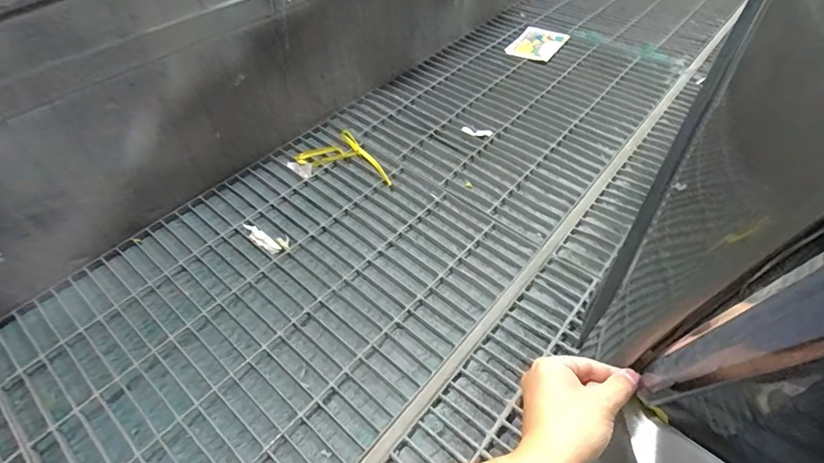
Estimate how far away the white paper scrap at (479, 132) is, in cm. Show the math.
Edge pixels: (460, 129), (493, 134)
Physical span: about 12.2 cm
Span in the image = sqrt((493 - 460)^2 + (134 - 129)^2) = 33 px
Focal length: about 420 px
Depth = focal length * physical span / span in the image = 420 * 12.2 / 33 = 155.3 cm
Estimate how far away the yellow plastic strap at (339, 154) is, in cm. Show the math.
Edge pixels: (293, 158), (391, 182)
Physical span: about 33.5 cm
Span in the image = sqrt((391 - 293)^2 + (182 - 158)^2) = 101 px
Depth = focal length * physical span / span in the image = 420 * 33.5 / 101 = 139.3 cm
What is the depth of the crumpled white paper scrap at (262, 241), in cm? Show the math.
Edge pixels: (242, 225), (279, 252)
Physical span: about 13.3 cm
Span in the image = sqrt((279 - 242)^2 + (252 - 225)^2) = 46 px
Depth = focal length * physical span / span in the image = 420 * 13.3 / 46 = 121.4 cm
